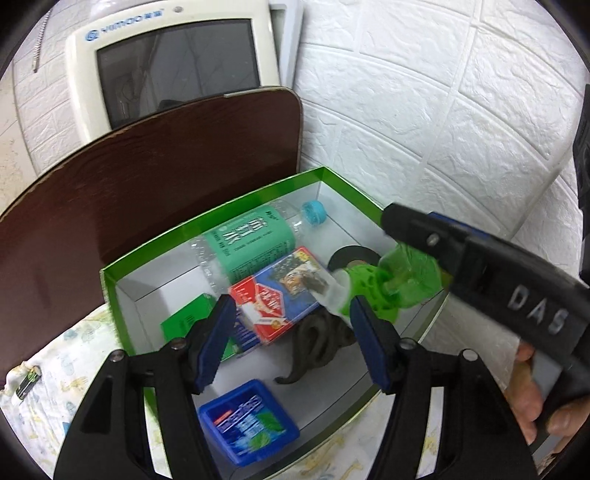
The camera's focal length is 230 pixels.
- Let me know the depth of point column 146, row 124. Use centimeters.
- Roughly 11.2 centimetres.
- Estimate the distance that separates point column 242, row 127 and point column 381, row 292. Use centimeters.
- Roughly 17.0 centimetres.
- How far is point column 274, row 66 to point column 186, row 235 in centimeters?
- Roughly 19.9 centimetres.
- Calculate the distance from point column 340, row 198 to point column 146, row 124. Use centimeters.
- Roughly 21.5 centimetres.
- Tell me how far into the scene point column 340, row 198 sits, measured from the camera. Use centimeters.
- Roughly 26.1 centimetres.
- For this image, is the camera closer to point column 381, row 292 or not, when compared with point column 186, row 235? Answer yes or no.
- Yes.
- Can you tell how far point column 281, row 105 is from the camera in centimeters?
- Roughly 18.3 centimetres.
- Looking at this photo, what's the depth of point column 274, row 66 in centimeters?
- Roughly 18.9 centimetres.
